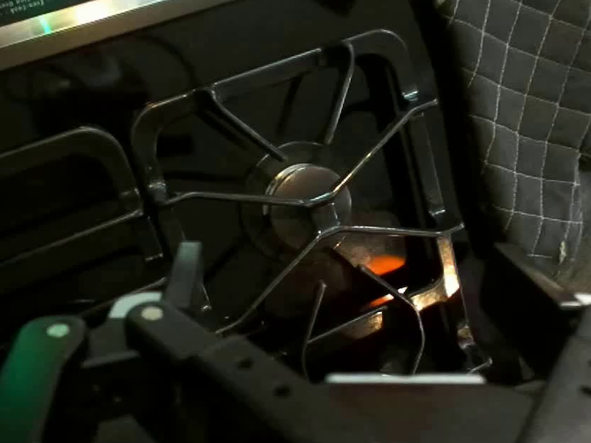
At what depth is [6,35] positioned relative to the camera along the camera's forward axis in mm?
297

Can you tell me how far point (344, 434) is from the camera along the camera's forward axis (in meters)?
0.075

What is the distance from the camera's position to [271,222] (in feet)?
1.317

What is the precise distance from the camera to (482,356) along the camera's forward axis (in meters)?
0.482

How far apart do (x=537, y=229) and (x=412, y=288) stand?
0.126 m

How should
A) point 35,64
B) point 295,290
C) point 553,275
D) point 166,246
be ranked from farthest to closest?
point 553,275 → point 295,290 → point 166,246 → point 35,64

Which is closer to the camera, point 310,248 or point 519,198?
point 310,248

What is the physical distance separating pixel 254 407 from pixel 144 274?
31.5cm

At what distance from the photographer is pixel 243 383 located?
0.285 ft

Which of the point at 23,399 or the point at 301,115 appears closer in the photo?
the point at 23,399

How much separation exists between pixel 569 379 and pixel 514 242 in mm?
406

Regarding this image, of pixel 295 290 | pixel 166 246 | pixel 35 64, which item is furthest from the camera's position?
pixel 295 290

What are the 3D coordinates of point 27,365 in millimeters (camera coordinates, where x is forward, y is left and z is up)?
(94, 50, -27)

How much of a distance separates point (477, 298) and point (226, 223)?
24.7 centimetres

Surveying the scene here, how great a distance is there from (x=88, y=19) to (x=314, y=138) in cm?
18.1

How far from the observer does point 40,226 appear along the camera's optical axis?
1.127ft

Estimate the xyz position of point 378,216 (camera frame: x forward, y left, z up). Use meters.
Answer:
(0.440, -0.067, 0.005)

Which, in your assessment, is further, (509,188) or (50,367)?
(509,188)

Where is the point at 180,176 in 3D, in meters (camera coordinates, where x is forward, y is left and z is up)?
(0.376, 0.085, 0.033)

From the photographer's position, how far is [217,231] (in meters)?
0.400

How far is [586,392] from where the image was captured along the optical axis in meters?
0.091

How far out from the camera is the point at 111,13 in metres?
0.315

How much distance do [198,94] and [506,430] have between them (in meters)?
0.312
